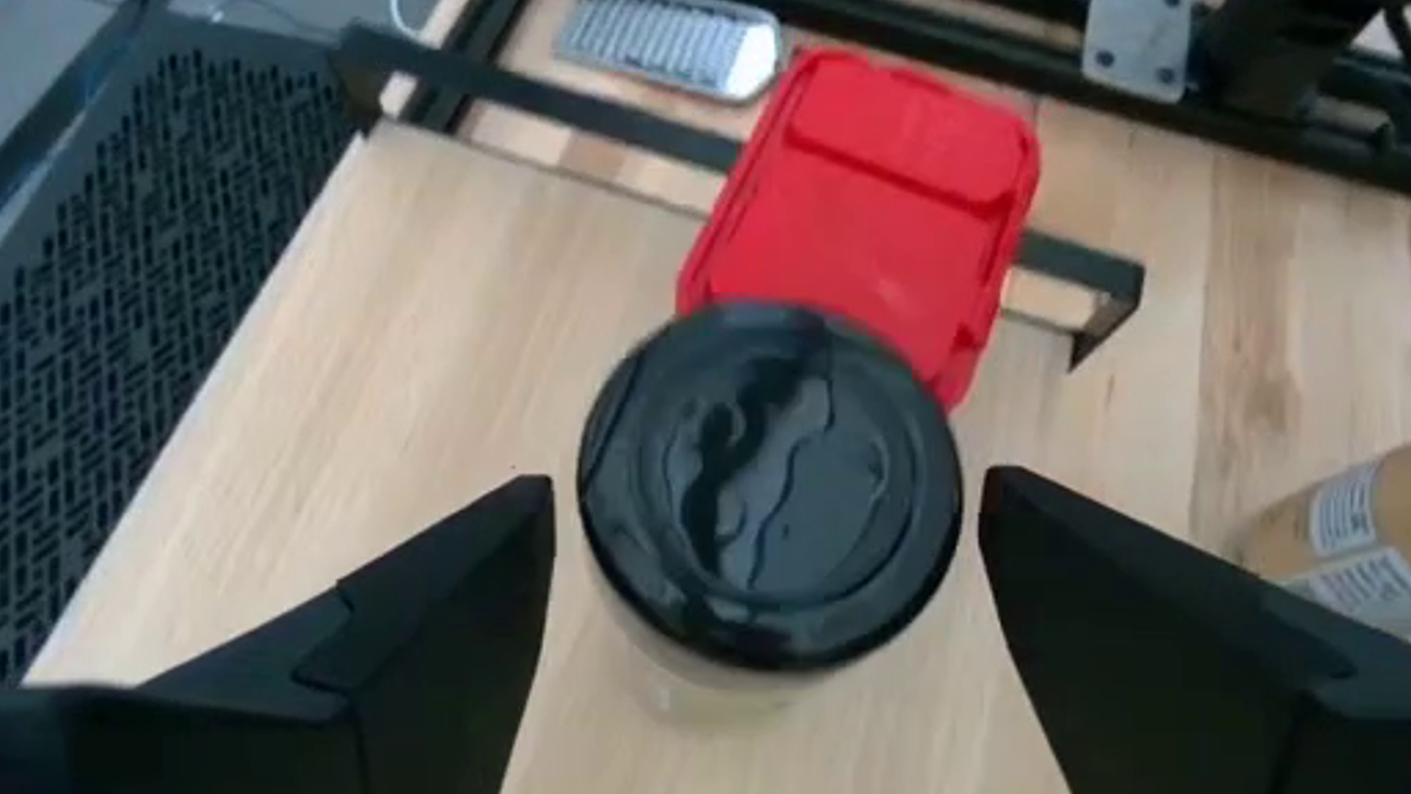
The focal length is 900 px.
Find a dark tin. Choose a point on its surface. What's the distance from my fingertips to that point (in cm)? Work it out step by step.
Where the fingertips would meet: pixel (782, 513), depth ≈ 11.0 cm
Dark tin: pixel (767, 467), depth ≈ 10.1 cm
Forward = object depth − fingertip depth = 10.1 − 11.0 = -0.9 cm
Right of the fingertips ≈ -0.2 cm
Down from the fingertips ≈ -0.7 cm
Straight-line distance = √(forward² + right² + down²) = √((-0.9)² + (-0.2)² + (-0.7)²) = 1.2 cm
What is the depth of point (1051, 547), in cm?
8.9
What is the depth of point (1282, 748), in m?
0.06
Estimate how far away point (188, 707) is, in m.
0.04
